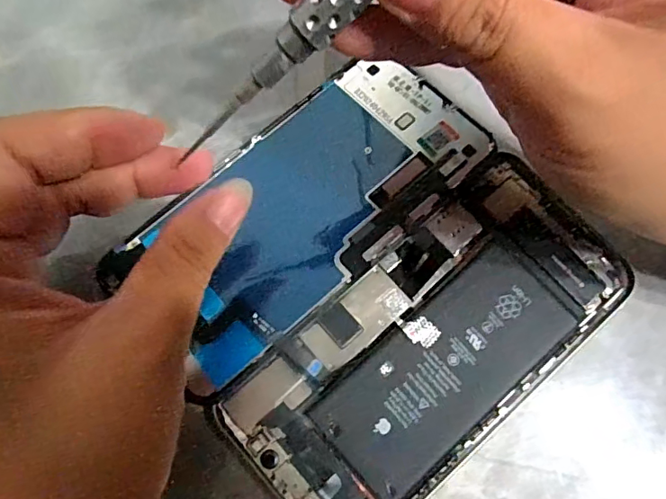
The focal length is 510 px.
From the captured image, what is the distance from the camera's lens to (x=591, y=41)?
11.2 centimetres

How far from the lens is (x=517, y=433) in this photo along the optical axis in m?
0.181

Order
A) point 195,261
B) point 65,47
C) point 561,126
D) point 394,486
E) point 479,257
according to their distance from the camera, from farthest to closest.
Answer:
point 65,47, point 479,257, point 394,486, point 195,261, point 561,126

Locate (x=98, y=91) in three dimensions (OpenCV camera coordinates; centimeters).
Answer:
(-9.6, -6.4, 20.8)

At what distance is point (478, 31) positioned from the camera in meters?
0.113

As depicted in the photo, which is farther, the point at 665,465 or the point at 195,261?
the point at 665,465

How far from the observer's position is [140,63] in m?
0.213

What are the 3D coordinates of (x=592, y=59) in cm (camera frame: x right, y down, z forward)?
(5.5, -4.0, 11.2)

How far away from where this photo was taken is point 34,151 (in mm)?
121

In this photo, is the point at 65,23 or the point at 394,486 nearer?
the point at 394,486

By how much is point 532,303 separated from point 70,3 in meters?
0.227

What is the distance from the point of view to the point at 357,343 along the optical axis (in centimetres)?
18.0

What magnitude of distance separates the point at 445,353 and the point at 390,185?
0.065 m

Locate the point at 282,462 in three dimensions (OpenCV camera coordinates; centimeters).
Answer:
(-1.7, 7.3, 16.9)

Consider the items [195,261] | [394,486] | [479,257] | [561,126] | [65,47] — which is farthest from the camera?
[65,47]

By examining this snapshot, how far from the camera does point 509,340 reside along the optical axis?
0.604 ft

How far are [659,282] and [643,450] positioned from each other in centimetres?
6.3

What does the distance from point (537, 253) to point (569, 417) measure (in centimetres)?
6.1

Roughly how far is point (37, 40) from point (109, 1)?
0.034 meters

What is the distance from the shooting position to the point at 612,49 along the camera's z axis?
4.39 inches

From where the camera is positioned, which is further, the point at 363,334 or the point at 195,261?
the point at 363,334

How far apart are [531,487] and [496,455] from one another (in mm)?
15

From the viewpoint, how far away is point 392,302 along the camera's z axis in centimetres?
18.4
